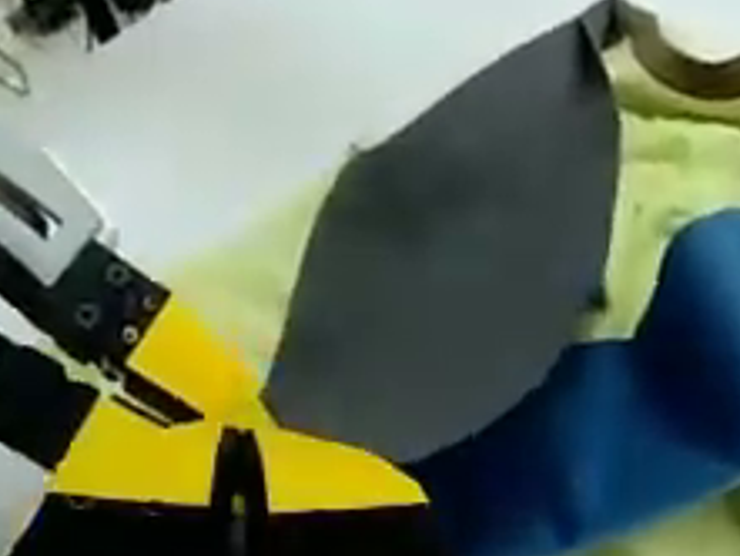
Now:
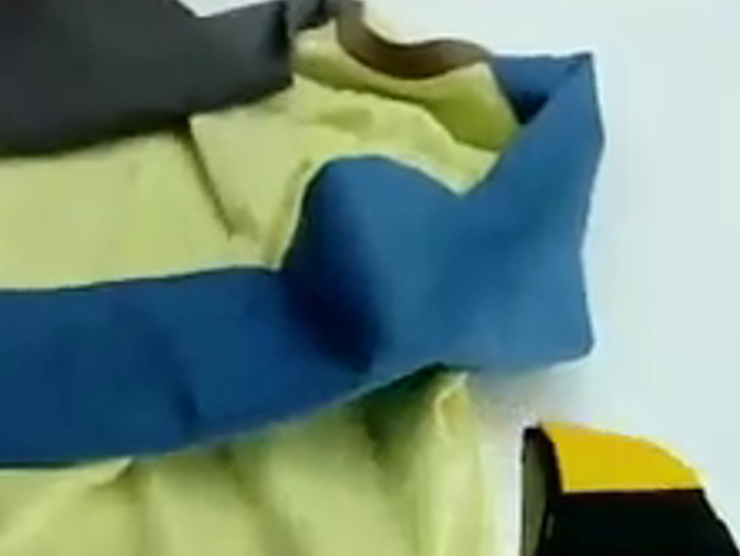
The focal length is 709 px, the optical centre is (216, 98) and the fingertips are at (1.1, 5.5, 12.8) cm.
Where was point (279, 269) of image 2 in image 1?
[634, 339]
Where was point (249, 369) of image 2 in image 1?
[627, 464]
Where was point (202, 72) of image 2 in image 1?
[524, 122]
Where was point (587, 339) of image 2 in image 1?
out of view
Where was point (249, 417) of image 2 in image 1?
[630, 517]
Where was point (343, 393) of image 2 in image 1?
[723, 483]
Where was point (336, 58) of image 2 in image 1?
[639, 81]
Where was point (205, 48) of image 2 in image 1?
[513, 92]
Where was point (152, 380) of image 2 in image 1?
[527, 484]
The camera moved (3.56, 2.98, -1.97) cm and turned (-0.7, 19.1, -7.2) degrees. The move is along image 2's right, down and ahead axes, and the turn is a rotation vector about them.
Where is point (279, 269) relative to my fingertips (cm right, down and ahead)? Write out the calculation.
Match in image 1: (634, 339)
Lens distortion: too large to triangulate
Estimated depth ≈ 25.8 cm
Right of the camera ≈ 2.4 cm
Down from the camera ≈ 6.4 cm
From the fingertips = (right, down, depth) - fingertips = (2.4, 6.4, 25.8) - (1.1, 5.5, 12.8) = (1.3, 0.9, 13.0) cm
Between the fingers? no
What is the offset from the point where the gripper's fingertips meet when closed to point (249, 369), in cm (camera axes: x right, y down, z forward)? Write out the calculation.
Match in image 1: (627, 464)
Lens distortion: too large to triangulate
Estimated depth ≈ 20.9 cm
Right of the camera ≈ 1.0 cm
Down from the camera ≈ 8.4 cm
From the fingertips = (right, down, depth) - fingertips = (1.0, 8.4, 20.9) - (1.1, 5.5, 12.8) = (-0.1, 2.9, 8.1) cm
Between the fingers? no
